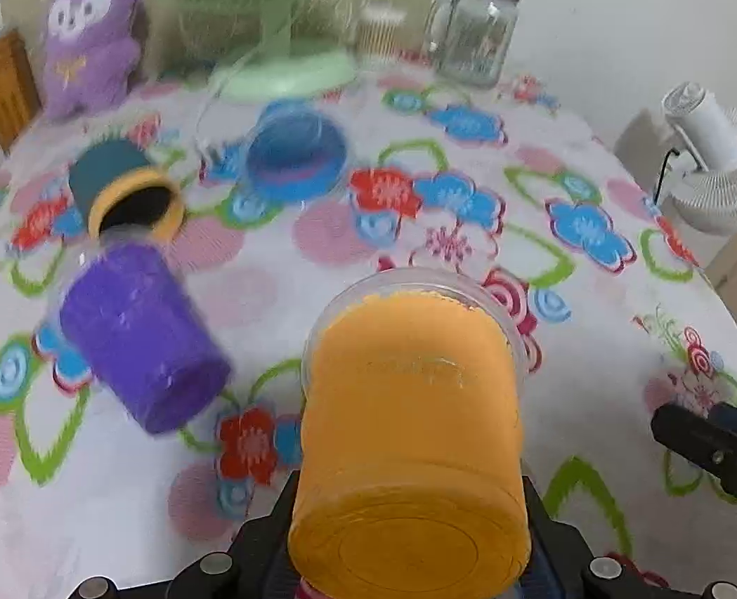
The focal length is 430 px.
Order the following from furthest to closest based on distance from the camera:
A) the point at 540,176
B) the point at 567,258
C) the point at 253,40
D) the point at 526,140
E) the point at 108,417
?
the point at 253,40 → the point at 526,140 → the point at 540,176 → the point at 567,258 → the point at 108,417

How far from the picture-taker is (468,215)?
0.31 metres

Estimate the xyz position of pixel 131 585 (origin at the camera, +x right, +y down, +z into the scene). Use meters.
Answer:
(-0.113, 0.123, 0.144)

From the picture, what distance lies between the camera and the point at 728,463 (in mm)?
108

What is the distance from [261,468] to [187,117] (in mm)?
363

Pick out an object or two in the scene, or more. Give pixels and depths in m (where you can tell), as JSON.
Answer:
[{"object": "glass jar", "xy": [479, 20]}, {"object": "blue cup", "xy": [293, 150], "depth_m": 0.331}, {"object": "purple cup", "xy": [142, 343], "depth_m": 0.163}, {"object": "purple plush toy", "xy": [89, 31]}, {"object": "orange cup", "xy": [412, 449], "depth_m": 0.078}]

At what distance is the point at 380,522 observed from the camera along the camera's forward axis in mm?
73

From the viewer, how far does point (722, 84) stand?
602 mm

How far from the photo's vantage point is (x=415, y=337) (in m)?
0.10

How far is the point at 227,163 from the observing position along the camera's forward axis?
0.33m

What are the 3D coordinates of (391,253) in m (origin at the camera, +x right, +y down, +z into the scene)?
(0.015, -0.029, 0.277)

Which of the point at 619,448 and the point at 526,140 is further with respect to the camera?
the point at 526,140

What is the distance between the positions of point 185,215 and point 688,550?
39.2 centimetres

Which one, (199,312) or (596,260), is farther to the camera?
(596,260)

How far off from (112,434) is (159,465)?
0.114ft

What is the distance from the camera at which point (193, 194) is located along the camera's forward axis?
308 millimetres

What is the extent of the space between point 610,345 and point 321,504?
238 millimetres

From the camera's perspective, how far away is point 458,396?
0.09 metres
